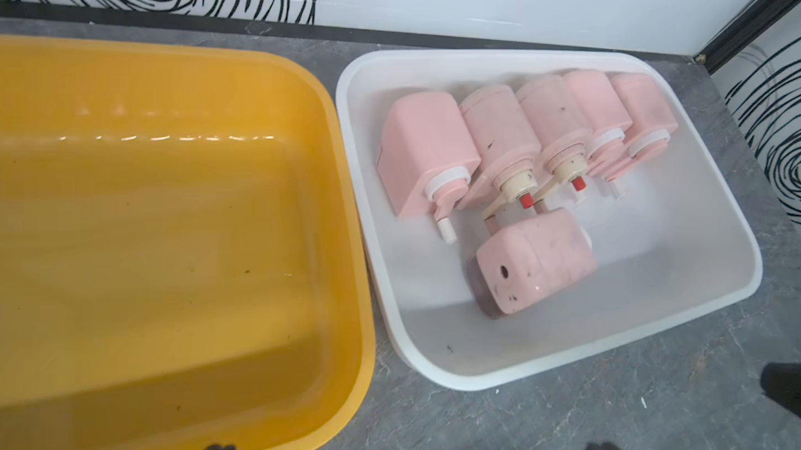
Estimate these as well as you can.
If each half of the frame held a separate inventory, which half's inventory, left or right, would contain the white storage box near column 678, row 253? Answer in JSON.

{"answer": "right"}

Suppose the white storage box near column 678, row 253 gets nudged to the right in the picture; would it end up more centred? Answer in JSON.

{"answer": "no"}

